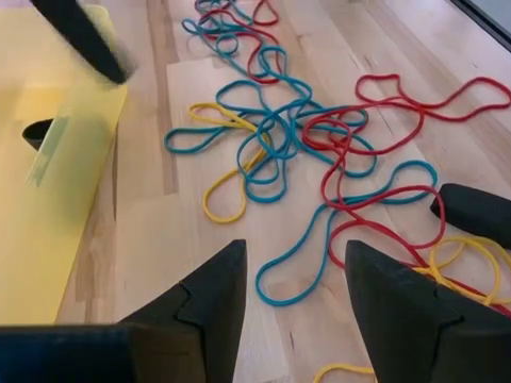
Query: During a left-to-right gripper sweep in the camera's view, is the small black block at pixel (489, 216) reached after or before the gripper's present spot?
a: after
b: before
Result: a
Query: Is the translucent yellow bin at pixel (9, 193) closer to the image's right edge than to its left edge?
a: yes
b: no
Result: b
